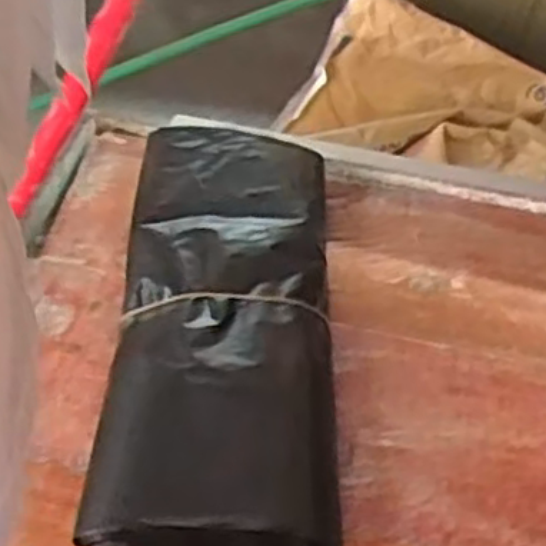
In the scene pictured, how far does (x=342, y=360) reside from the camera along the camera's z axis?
55.6 cm

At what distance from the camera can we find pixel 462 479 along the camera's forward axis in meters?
0.507

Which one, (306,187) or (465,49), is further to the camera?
(465,49)

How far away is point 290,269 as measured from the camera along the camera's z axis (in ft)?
1.846

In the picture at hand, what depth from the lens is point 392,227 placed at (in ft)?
2.116

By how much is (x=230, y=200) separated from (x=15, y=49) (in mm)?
433

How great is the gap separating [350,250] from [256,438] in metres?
0.197

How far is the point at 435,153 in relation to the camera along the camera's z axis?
0.976 meters

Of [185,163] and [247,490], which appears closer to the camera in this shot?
[247,490]

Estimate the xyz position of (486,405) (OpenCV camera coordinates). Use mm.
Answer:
(123, 76, 543)

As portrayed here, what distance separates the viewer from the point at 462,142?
37.98 inches

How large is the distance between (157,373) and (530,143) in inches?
24.28

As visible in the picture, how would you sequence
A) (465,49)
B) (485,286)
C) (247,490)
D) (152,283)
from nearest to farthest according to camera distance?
(247,490), (152,283), (485,286), (465,49)

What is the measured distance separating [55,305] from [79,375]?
0.058m

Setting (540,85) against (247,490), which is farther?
(540,85)

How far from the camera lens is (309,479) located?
1.486 feet

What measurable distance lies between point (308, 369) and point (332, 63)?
575 millimetres

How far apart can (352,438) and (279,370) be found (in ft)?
0.193

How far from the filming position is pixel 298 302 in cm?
54.4

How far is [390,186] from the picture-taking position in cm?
67.2

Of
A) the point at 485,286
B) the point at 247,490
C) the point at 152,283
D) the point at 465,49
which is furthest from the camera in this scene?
the point at 465,49

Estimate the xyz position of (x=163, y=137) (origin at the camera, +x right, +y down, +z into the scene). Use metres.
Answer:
(-0.074, -0.092, 0.640)

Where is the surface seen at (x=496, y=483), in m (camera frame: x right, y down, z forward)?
(0.119, 0.112, 0.505)
